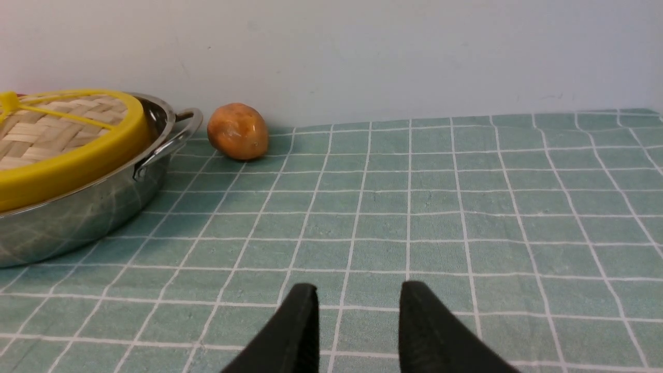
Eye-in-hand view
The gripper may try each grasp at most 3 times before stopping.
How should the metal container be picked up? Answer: Grip it firmly by its handle and keep it level so that what is inside doesn't slide out.
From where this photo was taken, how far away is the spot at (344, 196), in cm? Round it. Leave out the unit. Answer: 44
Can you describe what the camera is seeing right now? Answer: A table covered with a green-grey cloth patterned with pale grid lines stands against a plain light wall. On the left is a metal pan or bowl with a handle, holding a yellow-rimmed item with a woven-looking centre, and a brownish-orange rounded object sits near the back of the table. Two dark gripper fingers show at the bottom edge.
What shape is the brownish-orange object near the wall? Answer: It is a rounded, slightly lumpy shape.
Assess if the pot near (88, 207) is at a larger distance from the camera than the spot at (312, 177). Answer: no
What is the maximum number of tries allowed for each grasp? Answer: Each grasp may be tried at most 3 times.
